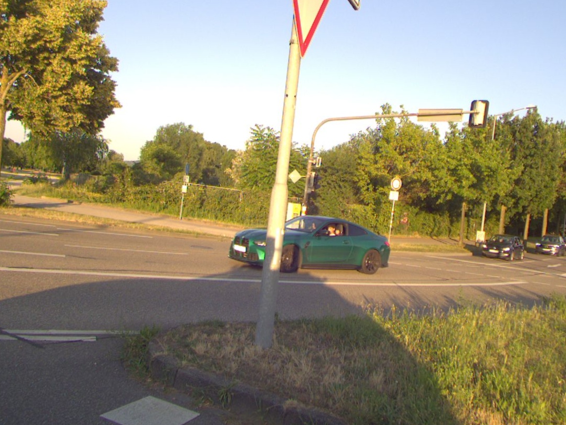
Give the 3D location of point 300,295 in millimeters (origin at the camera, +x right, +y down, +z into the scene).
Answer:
(328, 1420, 9272)

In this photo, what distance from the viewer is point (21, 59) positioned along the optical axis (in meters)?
18.5

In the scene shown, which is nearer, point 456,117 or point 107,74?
point 456,117

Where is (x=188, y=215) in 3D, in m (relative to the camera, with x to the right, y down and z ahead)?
(-5.17, 0.19, 28.67)

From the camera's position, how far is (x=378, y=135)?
37424 millimetres

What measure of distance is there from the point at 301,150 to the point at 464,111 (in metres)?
15.7

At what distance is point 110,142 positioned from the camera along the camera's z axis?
52.0 m

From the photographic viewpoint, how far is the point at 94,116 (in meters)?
22.7

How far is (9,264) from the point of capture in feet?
29.1

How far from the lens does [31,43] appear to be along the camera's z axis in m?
18.1

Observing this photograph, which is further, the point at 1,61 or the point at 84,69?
the point at 1,61

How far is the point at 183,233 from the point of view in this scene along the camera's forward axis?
64.7 ft

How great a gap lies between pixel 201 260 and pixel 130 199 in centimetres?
2156

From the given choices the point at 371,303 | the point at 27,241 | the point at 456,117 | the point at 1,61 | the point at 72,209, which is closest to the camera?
the point at 371,303

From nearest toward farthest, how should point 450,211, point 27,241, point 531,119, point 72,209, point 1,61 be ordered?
1. point 27,241
2. point 1,61
3. point 72,209
4. point 531,119
5. point 450,211

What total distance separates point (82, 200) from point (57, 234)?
613 inches

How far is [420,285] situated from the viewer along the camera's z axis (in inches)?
508

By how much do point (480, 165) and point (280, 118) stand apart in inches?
1209

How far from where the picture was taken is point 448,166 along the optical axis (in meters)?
33.0

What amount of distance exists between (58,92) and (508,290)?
16192 millimetres

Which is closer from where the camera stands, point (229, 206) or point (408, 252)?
point (408, 252)

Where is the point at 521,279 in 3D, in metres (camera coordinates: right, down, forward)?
(8.28, 2.24, 17.85)

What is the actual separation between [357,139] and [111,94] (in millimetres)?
18382
